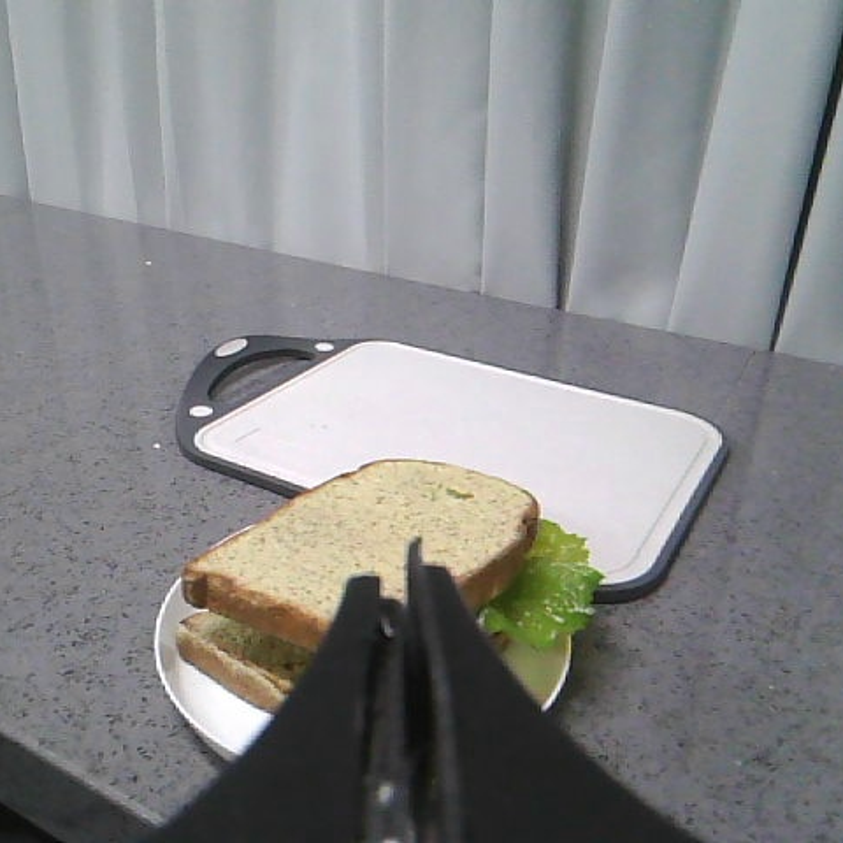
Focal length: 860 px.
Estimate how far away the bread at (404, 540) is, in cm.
37.7
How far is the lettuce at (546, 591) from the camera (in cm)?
36.3
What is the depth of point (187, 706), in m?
0.354
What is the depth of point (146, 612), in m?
0.422
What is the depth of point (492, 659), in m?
0.089
